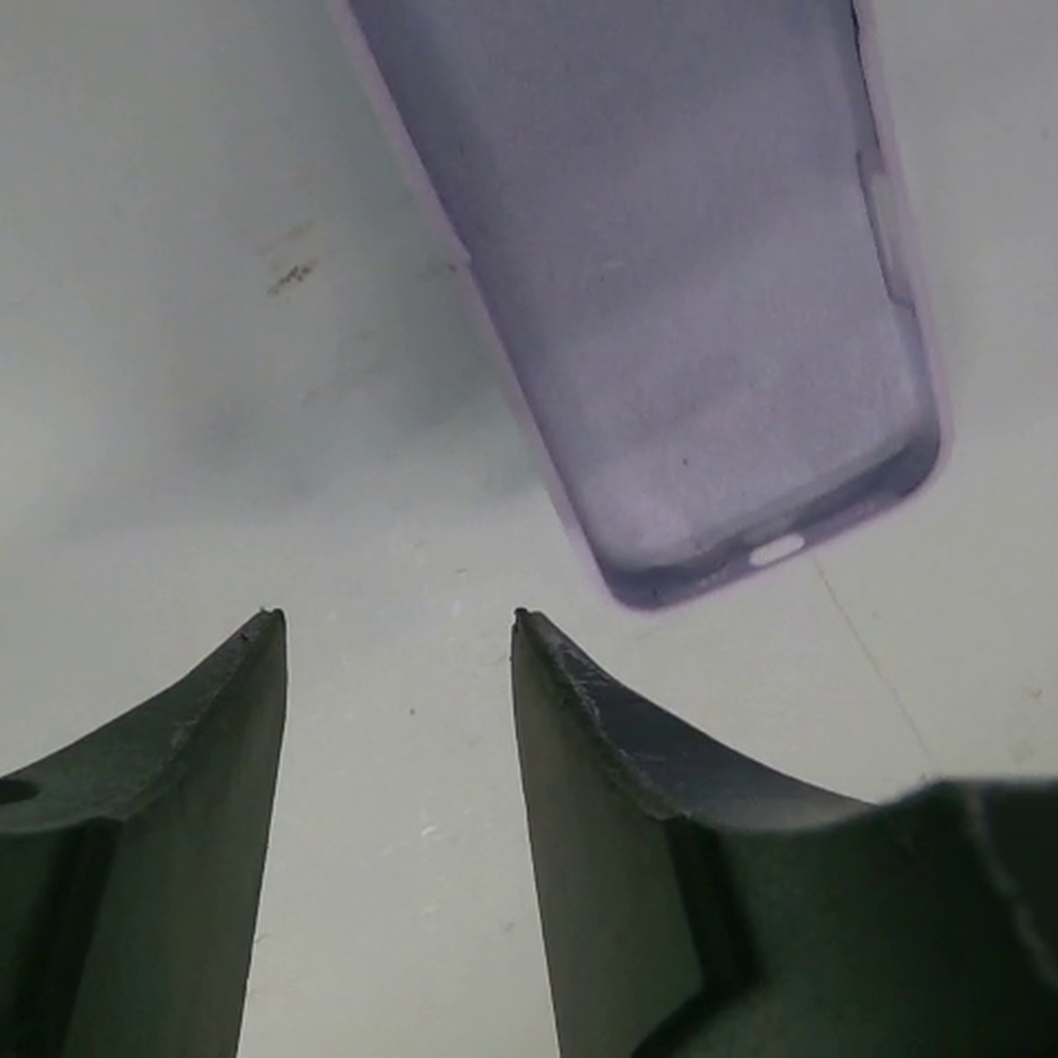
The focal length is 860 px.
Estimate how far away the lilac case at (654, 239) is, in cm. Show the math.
Actual span ≈ 7.4 cm
Endpoints: (484, 315), (879, 141)
Apparent span = √((879 - 484)² + (315 - 141)²) = 432 px
Depth = focal length × actual span / apparent span = 860 × 7.4 / 432 = 14.7 cm
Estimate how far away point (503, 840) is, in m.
0.209
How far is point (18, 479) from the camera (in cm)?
16.6
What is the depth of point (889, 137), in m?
0.148
